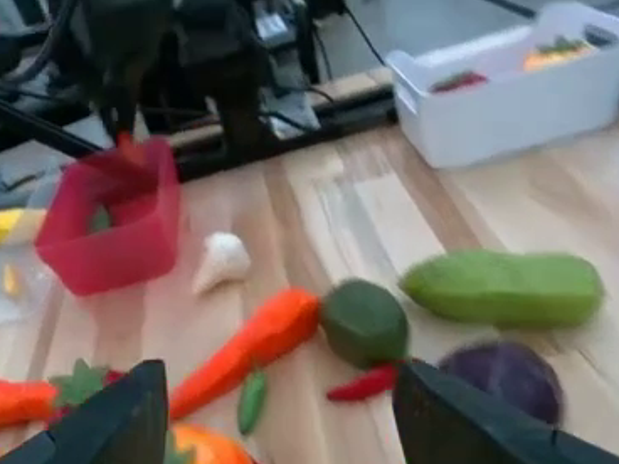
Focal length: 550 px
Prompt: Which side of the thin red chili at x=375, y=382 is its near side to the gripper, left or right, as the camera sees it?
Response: left

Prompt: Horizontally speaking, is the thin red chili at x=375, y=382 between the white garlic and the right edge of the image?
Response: yes

